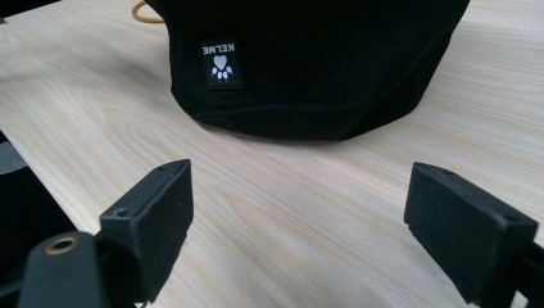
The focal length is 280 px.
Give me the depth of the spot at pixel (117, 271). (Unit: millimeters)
62 mm
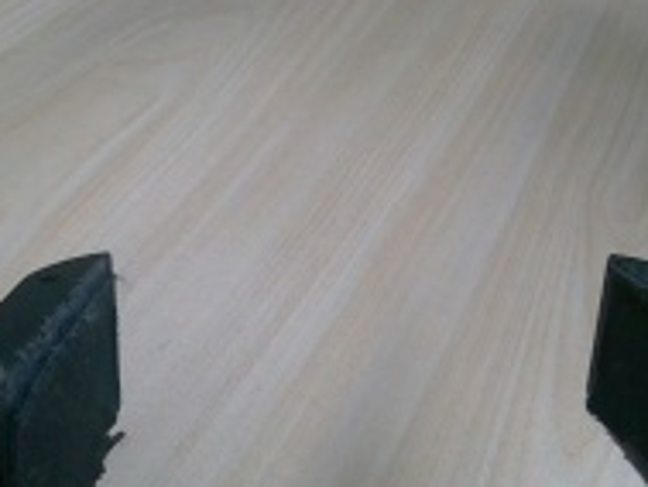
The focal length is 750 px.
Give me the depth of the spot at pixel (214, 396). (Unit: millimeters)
185 mm
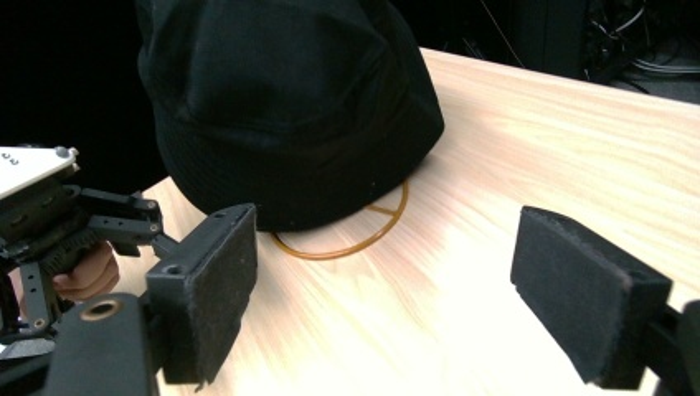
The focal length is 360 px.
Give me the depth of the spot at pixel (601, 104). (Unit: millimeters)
379 mm
